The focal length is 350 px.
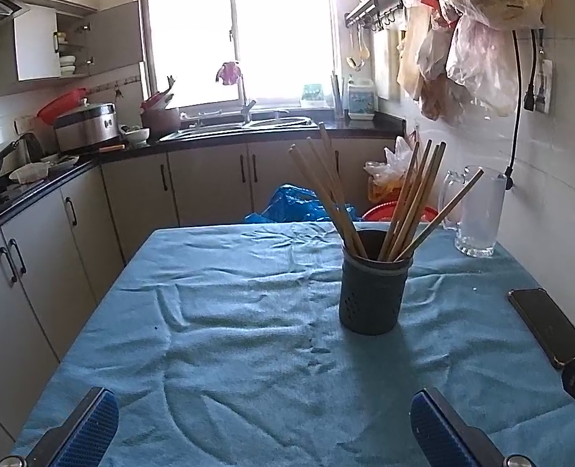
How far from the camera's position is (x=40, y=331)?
97.4 cm

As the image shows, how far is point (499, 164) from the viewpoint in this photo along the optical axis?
0.778 meters

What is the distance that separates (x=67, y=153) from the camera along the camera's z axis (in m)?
1.461

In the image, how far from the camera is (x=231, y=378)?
33.2 cm

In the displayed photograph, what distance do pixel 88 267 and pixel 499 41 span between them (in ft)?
5.541

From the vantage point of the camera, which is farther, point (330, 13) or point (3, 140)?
point (330, 13)

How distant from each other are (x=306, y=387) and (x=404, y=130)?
1419mm

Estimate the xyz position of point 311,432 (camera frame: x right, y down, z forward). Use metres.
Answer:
(0.024, 0.175, 0.271)

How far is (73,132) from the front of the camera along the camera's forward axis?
1.404 metres

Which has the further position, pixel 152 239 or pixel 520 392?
pixel 152 239

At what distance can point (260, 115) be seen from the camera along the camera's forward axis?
1.908 m

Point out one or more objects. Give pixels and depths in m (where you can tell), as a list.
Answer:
- blue-clothed table (246,393): 0.314 m
- black phone (551,326): 0.369 m
- dark perforated utensil holder (370,289): 0.365 m
- glass mug (480,213)

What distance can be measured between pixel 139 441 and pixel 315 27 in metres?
2.181

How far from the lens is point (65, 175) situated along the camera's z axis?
3.975ft

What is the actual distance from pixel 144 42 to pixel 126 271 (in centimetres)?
189.0

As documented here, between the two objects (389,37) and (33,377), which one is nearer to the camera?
(33,377)

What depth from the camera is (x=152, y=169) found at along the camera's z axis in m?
1.535

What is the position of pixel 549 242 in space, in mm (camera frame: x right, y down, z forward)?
(563, -8, 590)
